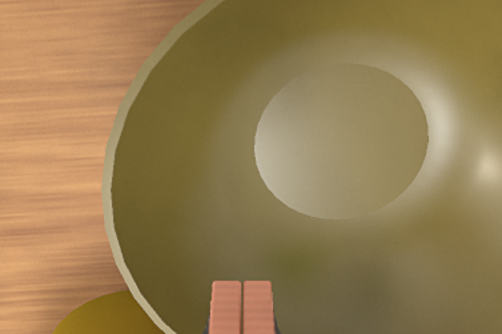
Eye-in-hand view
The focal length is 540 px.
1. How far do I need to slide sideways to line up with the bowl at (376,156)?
Right 5.5 centimeters.
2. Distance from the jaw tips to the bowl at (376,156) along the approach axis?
8.2 centimeters.
